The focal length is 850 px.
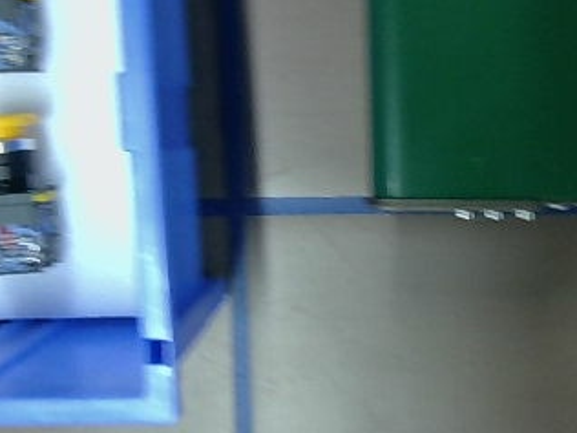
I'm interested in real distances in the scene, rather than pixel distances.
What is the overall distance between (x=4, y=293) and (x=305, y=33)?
0.693 feet

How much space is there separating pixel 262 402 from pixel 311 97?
0.174 meters

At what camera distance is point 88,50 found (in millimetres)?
445

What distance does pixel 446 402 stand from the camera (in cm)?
47.4

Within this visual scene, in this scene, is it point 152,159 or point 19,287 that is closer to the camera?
point 152,159

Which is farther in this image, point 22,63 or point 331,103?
point 331,103

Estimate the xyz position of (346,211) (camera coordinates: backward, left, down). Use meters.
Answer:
(-0.466, -0.032, -0.003)

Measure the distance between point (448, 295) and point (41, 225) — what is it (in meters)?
0.218

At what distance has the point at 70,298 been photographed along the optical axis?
457mm

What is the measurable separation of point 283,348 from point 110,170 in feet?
0.446

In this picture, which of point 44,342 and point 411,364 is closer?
point 44,342

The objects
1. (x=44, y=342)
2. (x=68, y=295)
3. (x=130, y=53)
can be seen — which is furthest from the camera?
(x=68, y=295)

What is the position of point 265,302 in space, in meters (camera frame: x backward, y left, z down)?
(-0.476, 0.013, 0.048)

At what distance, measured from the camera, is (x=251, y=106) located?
1.521ft

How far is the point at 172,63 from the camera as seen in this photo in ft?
1.398

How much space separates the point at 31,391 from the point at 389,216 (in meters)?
0.208

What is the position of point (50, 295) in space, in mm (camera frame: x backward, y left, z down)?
(-458, 125, 42)

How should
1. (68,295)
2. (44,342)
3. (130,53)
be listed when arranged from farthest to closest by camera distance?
(68,295)
(44,342)
(130,53)

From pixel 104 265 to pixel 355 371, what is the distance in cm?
14.9

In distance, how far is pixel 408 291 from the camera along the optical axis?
0.469m

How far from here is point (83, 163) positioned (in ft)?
1.481

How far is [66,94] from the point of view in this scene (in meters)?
0.448

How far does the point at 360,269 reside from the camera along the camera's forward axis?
0.470 meters
